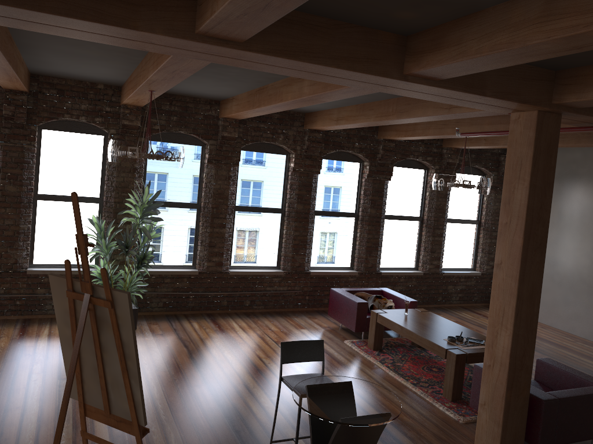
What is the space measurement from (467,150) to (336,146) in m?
2.91

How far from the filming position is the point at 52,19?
110 inches

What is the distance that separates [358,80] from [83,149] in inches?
205

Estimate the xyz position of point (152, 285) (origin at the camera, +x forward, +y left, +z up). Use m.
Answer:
(7.86, 2.21, -1.33)

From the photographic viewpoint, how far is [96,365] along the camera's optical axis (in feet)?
11.1

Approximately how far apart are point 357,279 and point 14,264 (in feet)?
18.1

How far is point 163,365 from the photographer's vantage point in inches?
235

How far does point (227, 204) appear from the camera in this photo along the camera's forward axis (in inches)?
325

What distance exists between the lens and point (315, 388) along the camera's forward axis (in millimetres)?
3494

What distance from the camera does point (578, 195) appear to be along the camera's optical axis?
29.8ft

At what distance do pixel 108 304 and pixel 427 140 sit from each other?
302 inches

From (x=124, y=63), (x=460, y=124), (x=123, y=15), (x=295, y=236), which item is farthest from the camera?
(x=295, y=236)

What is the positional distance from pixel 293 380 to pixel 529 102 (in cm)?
291

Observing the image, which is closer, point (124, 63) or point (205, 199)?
point (124, 63)

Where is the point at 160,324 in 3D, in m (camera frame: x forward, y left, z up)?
(7.48, 1.99, -1.84)

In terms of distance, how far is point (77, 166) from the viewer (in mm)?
7488

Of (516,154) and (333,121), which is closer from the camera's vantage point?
(516,154)

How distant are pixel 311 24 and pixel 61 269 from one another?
19.0 feet

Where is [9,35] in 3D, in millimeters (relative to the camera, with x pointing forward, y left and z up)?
(4563, 2552, 1450)

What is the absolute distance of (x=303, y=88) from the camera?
5.12 m

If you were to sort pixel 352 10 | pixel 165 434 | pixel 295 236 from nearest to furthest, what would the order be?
1. pixel 352 10
2. pixel 165 434
3. pixel 295 236

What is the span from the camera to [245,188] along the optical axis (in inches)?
337

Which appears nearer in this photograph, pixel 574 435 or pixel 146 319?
pixel 574 435
